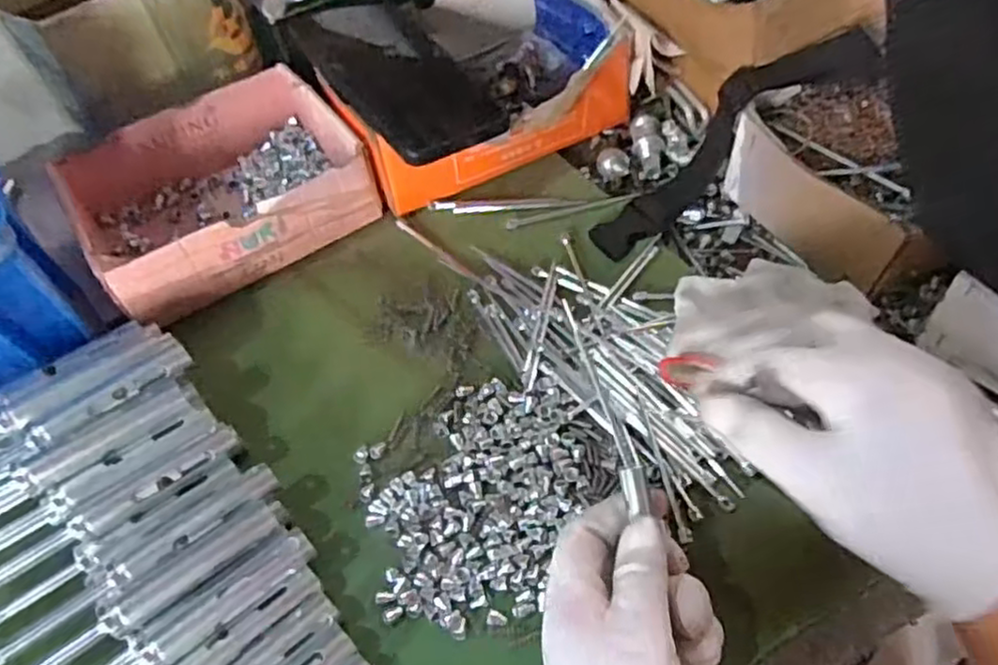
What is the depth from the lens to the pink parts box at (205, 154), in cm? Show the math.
Opposite edges: (85, 259), (352, 133)
True size across the view ≈ 19.5 cm
Size in the image = √((352 − 85)² + (259 − 133)²) = 295 px
Focal length ≈ 710 px
Distance from the camera = focal length × true size / size in the image = 710 × 19.5 / 295 = 46.9 cm
